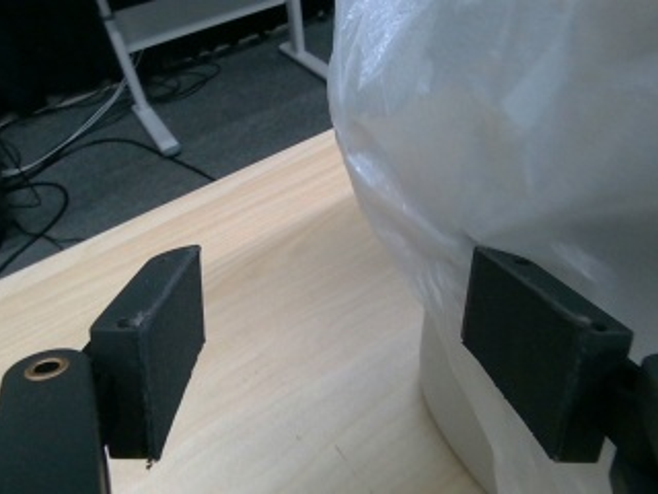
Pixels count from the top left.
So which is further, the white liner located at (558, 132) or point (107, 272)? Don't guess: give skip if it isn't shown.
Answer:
Point (107, 272)
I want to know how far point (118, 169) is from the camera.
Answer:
1.6 meters
